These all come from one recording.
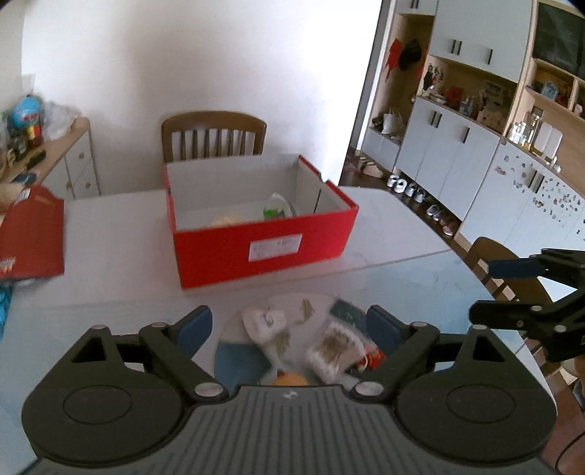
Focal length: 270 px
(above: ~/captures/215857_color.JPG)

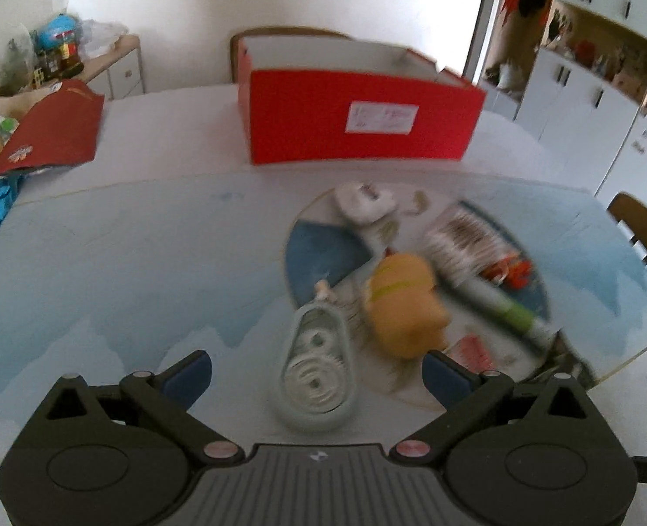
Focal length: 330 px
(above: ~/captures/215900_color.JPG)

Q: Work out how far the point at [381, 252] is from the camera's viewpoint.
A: It's roughly 27 cm from the lens.
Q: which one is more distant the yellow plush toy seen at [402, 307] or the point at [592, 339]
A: The point at [592, 339] is the farther one.
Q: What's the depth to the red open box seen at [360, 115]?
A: Close to 32 cm.
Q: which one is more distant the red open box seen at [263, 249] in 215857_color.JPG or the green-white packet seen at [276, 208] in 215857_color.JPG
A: The green-white packet, I'd say.
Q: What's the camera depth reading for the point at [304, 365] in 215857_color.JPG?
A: 32 cm, roughly.
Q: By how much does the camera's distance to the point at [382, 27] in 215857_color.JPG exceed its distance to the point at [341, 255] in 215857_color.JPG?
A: About 165 cm.
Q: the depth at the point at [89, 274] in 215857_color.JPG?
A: About 35 cm.
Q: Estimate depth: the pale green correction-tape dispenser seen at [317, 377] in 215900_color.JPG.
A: The pale green correction-tape dispenser seen at [317, 377] in 215900_color.JPG sits about 18 cm away.
